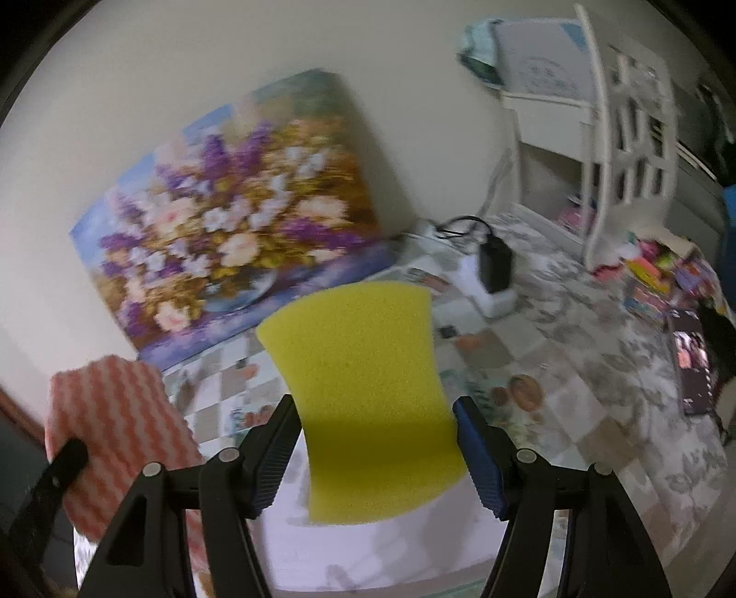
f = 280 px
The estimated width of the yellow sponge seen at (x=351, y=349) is 5.5 cm.
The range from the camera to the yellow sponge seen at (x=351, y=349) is 10.5 cm.
